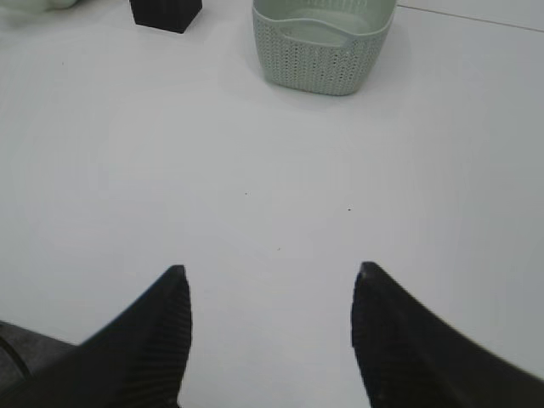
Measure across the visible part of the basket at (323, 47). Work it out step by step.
Actual size ≈ 13.4 cm
Edge pixels: (257, 48), (381, 48)
Size in pixels = 381 - 257 = 124 px
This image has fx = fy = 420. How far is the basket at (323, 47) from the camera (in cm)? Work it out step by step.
Distance = focal length × actual size / size in pixels = 420 × 13.4 / 124 = 45.4 cm
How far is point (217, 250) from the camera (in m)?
0.373
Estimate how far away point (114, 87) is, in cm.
49.7
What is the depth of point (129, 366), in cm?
7.1
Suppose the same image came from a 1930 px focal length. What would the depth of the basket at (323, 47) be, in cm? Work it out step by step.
Distance = focal length × actual size / size in pixels = 1930 × 13.4 / 124 = 208.6 cm
